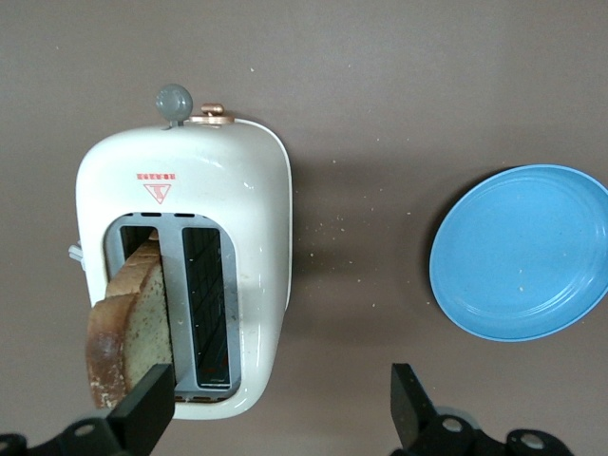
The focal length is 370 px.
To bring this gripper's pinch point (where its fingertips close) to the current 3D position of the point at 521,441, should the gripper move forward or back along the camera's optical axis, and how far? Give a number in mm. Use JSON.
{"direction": "back", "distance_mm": 69}

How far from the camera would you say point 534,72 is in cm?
34.7

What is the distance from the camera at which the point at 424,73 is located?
351mm

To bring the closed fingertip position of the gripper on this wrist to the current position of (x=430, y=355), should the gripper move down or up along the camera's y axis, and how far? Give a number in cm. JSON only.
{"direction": "down", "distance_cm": 8.9}

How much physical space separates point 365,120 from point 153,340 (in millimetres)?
272

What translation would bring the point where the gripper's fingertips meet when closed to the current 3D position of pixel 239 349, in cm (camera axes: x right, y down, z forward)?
(-3.8, 2.2, 10.1)

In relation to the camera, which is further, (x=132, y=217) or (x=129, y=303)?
(x=132, y=217)

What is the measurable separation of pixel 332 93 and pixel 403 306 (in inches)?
9.78

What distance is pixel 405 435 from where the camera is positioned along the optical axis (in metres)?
0.13

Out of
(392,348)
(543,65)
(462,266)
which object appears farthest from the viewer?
(392,348)

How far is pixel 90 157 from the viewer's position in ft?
0.75

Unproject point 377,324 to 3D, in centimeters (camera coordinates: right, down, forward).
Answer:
(8.4, 11.0, 43.7)

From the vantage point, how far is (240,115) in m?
0.37

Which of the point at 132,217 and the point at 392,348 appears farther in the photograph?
the point at 392,348

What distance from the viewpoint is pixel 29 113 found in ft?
1.23

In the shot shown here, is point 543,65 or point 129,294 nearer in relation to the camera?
point 129,294

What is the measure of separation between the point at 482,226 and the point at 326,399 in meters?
0.29

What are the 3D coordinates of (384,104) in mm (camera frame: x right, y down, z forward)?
(76, -126, 360)

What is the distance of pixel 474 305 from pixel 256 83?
0.34 m

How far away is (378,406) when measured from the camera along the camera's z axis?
476 millimetres

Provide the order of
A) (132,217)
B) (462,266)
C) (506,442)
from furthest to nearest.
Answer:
(462,266)
(132,217)
(506,442)

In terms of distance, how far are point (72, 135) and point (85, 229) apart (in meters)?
0.20

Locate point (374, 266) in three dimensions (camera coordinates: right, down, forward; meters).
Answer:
(0.076, 0.039, 0.414)

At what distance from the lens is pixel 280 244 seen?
0.30 m

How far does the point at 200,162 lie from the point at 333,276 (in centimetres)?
23.7

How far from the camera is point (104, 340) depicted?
195 mm

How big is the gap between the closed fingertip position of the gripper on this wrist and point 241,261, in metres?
0.09
